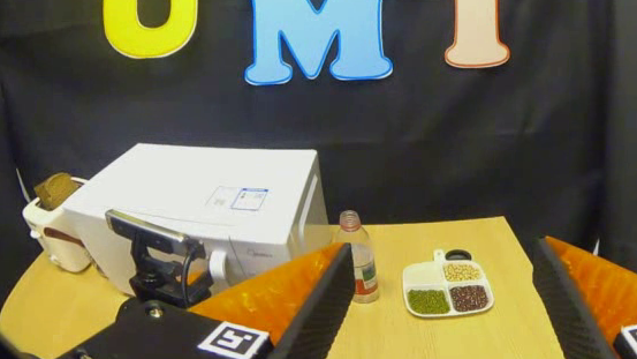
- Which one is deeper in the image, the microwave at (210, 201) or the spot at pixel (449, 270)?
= spot at pixel (449, 270)
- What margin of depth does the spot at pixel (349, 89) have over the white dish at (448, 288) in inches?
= 7
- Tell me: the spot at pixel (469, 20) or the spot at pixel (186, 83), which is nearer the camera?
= spot at pixel (469, 20)
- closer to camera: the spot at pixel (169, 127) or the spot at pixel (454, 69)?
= spot at pixel (454, 69)
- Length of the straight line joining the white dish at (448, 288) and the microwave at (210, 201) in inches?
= 17
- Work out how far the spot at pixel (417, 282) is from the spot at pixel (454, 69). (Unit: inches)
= 21
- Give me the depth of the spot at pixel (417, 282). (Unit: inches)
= 26
